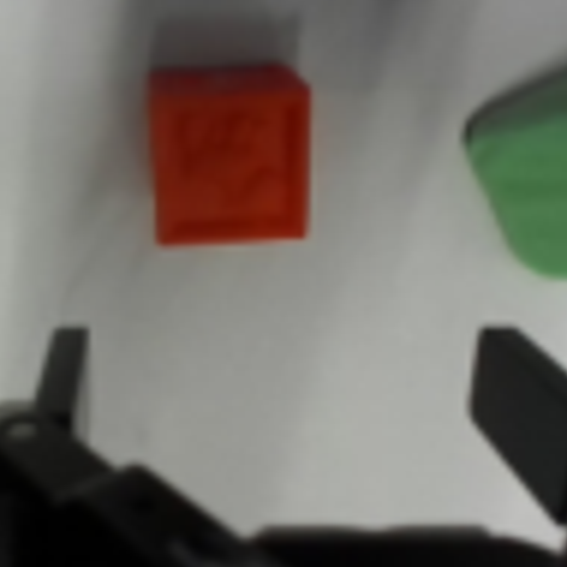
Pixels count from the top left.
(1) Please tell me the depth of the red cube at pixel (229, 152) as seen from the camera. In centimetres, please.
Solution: 25.8 cm.
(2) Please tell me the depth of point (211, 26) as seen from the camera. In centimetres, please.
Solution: 28.7 cm.
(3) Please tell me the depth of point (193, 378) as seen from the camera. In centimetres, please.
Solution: 35.5 cm.
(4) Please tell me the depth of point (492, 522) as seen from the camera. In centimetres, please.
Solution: 41.4 cm.
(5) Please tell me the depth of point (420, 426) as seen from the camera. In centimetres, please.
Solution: 38.4 cm.
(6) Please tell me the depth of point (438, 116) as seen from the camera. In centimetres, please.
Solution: 31.8 cm.
